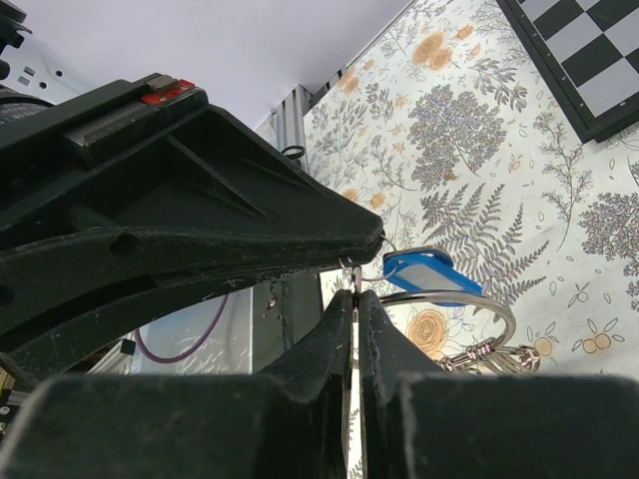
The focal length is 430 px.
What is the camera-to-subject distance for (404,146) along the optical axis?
0.478m

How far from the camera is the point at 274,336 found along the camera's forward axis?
509 millimetres

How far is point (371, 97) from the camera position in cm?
58.1

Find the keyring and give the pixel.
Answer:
(460, 296)

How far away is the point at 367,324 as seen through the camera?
10.4cm

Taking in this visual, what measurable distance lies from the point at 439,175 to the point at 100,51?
24.46 inches

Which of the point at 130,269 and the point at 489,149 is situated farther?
the point at 489,149

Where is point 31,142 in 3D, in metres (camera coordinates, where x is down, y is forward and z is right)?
(-0.028, 0.132, -0.083)

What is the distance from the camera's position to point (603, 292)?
0.845 feet

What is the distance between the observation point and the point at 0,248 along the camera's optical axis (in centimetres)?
11.9

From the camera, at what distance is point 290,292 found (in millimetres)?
525

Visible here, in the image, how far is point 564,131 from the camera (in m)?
0.328

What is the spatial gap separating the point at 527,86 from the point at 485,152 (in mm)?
71

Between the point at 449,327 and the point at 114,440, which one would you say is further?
the point at 449,327

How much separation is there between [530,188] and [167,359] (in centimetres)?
60.8

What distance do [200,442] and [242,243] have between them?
10.8cm

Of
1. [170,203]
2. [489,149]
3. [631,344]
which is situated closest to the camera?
[170,203]

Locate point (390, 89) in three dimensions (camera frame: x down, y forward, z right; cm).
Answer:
(-19.3, 55.1, 9.3)
